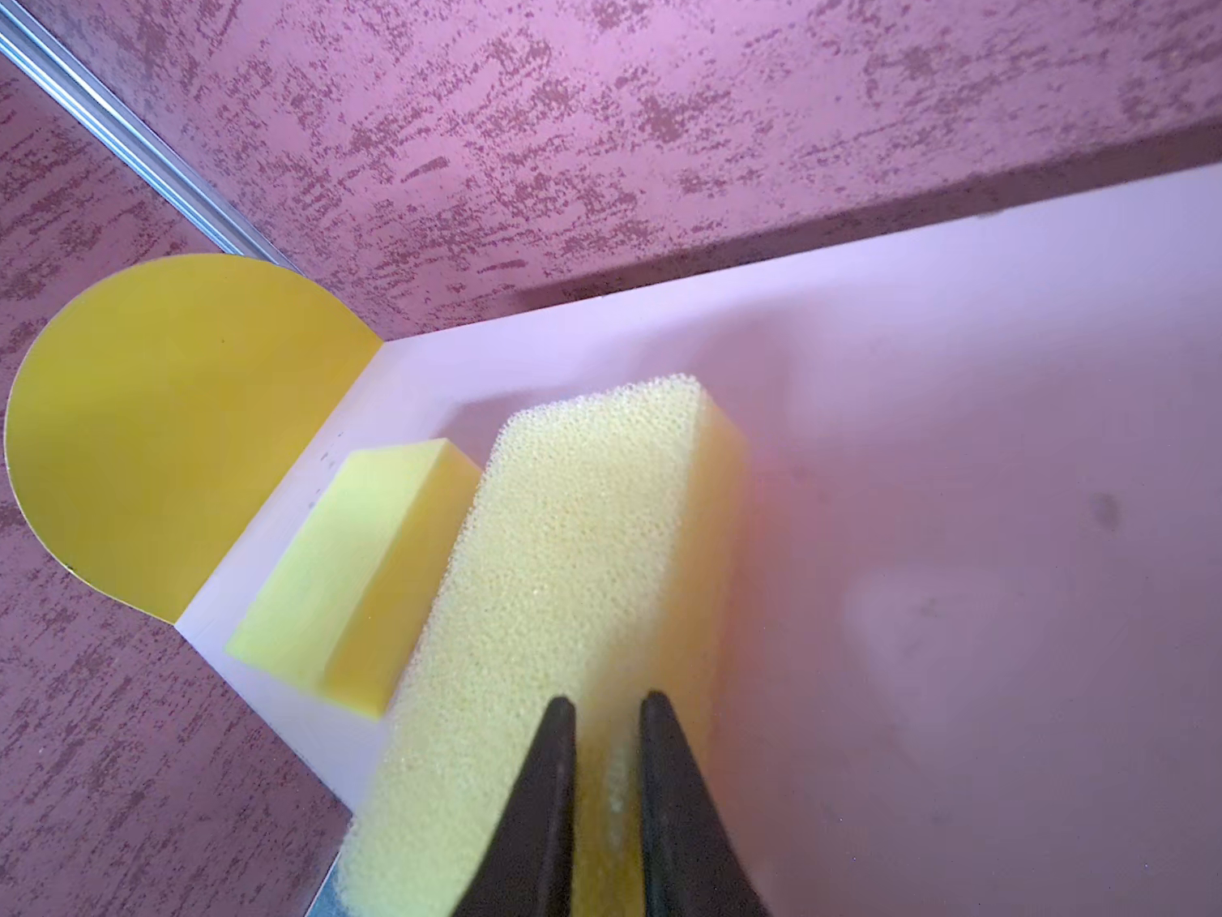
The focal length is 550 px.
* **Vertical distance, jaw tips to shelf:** 3.3 cm
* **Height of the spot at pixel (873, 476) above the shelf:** 0.0 cm
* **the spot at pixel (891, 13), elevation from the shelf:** 2.6 cm
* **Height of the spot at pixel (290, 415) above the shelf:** 2.0 cm
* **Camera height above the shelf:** 11.8 cm
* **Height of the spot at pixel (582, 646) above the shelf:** 2.9 cm
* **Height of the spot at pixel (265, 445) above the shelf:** 2.0 cm
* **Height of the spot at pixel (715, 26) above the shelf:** 5.0 cm
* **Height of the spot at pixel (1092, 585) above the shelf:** 0.0 cm
